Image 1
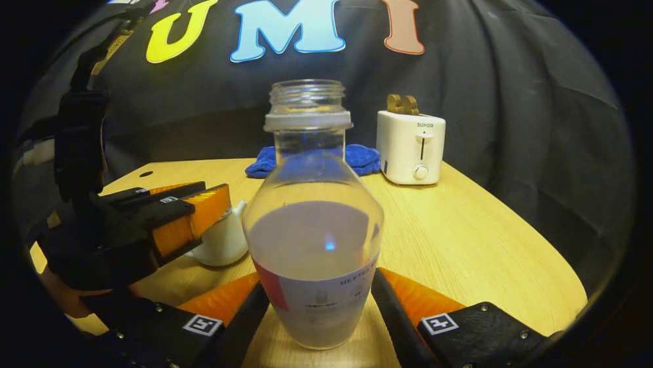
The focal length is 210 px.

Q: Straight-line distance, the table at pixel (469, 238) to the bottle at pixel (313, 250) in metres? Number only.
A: 0.278
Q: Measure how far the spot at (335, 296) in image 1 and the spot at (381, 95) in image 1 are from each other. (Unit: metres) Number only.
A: 0.596
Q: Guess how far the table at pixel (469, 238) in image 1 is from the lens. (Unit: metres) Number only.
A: 0.241
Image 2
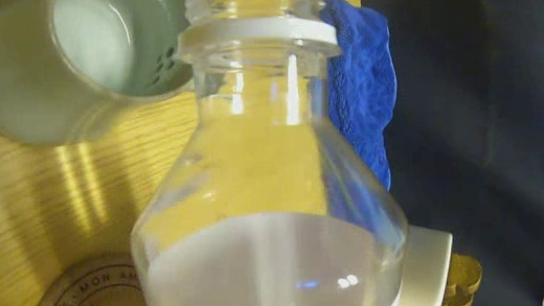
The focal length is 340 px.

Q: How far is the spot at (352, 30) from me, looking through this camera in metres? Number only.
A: 0.346
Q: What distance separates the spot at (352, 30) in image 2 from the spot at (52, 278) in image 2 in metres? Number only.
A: 0.365
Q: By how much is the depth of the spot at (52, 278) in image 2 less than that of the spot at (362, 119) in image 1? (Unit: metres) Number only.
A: 0.461
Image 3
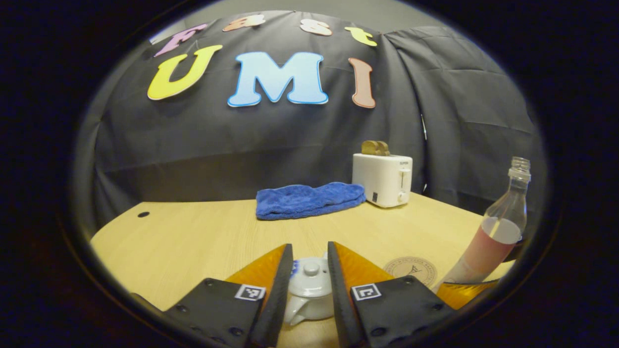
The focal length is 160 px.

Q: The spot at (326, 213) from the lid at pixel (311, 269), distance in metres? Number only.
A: 0.368
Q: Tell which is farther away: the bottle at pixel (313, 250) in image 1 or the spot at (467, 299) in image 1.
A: spot at (467, 299) in image 1
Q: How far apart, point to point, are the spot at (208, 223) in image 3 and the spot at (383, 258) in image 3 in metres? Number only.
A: 0.449
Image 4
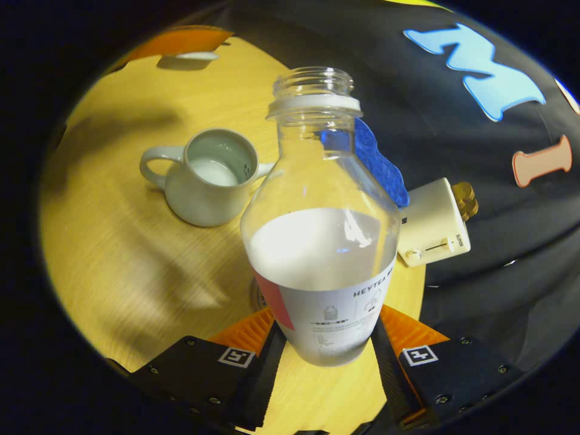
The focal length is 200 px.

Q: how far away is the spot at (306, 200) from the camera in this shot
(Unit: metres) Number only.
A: 0.062
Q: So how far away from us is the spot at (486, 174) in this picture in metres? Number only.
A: 0.292
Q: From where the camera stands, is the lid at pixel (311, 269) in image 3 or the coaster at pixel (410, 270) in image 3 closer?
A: lid
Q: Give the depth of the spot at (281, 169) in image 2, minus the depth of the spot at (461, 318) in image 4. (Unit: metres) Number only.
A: -0.314
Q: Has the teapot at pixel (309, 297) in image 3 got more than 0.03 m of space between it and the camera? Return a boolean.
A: True
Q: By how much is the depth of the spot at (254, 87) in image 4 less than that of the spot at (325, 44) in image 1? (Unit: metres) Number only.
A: 0.165
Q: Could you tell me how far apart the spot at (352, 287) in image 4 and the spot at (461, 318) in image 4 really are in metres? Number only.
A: 0.756
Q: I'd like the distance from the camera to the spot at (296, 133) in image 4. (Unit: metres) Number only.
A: 0.063
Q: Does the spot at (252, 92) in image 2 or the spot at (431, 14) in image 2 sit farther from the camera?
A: spot at (431, 14) in image 2
